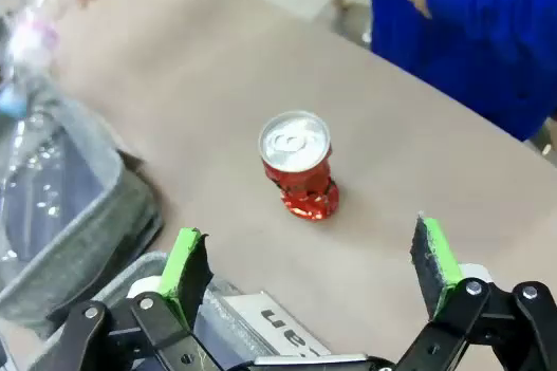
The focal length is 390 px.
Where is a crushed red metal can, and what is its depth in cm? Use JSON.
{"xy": [295, 149], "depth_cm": 27.8}
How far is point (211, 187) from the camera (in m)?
0.41
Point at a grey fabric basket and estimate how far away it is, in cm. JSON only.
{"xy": [112, 232], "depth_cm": 32.7}
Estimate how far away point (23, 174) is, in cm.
45.2
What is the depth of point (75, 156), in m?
0.46
